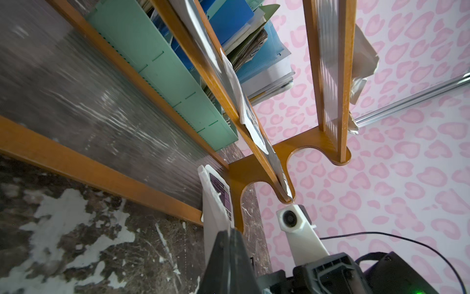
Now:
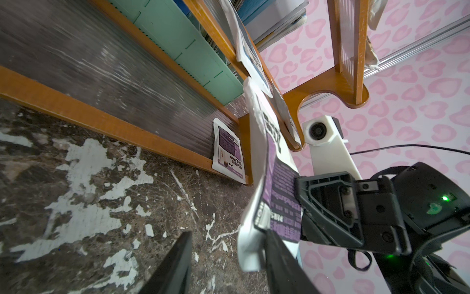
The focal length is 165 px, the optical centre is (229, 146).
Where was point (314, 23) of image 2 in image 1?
[298, 86]
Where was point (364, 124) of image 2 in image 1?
[345, 177]
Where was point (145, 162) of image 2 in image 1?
[128, 215]
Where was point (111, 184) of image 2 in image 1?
[84, 245]
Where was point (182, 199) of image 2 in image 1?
[165, 260]
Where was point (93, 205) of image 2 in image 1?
[55, 277]
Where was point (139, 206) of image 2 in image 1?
[113, 274]
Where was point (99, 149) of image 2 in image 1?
[78, 202]
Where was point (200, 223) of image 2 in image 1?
[182, 291]
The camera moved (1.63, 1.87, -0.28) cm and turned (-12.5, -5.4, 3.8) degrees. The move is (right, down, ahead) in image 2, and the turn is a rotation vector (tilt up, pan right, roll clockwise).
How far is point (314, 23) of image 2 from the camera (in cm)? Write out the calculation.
Same point in image 1: (298, 86)
Lens distortion: small, but non-square pixels can throw off triangulation
Depth ≈ 54.6 cm
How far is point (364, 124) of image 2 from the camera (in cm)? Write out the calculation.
Same point in image 1: (345, 177)
Lens distortion: small
Without the rotation = (345, 177) rotated by (12.5, 5.4, -3.8) degrees = (369, 133)
Disparity in y = 133 − 124 = 9 px, too small to triangulate
Depth ≈ 66.7 cm
